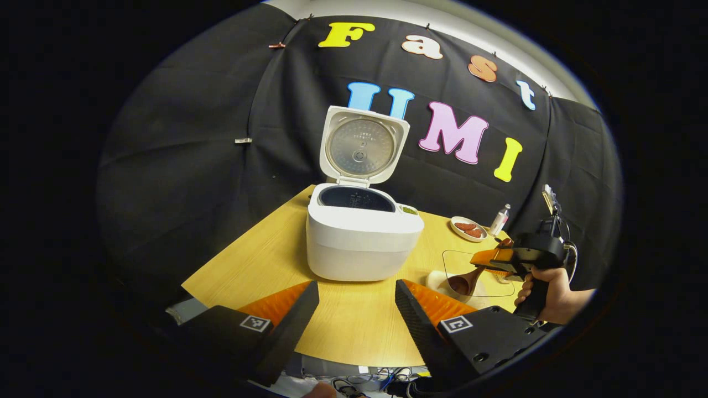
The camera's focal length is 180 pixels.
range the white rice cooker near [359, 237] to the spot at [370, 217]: 4.6 centimetres
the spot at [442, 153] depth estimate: 77.4 centimetres
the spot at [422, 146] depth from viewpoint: 78.1 centimetres
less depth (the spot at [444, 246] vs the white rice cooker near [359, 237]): The white rice cooker near [359, 237]
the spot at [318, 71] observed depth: 68.1 centimetres
